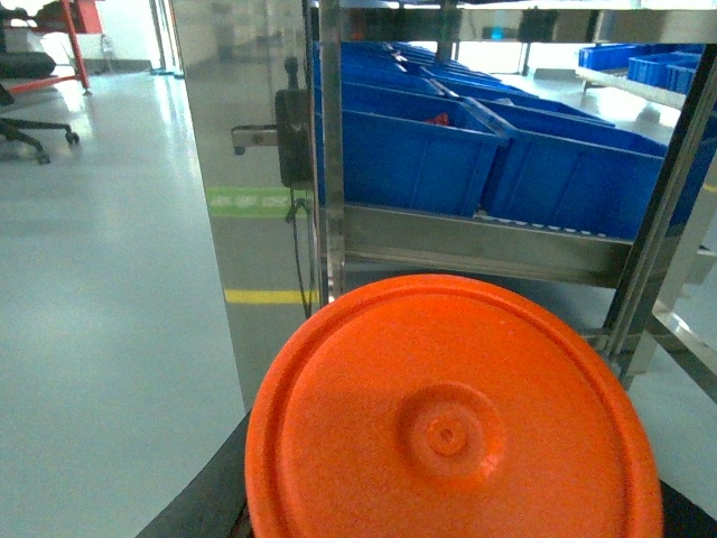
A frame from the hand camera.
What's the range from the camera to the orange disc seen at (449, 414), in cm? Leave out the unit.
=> 6.8
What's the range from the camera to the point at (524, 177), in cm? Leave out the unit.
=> 85.2
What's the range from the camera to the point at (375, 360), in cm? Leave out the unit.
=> 6.7
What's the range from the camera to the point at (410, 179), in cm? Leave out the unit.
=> 83.2
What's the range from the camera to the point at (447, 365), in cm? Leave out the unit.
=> 6.7
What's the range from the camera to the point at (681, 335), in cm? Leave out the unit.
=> 74.3
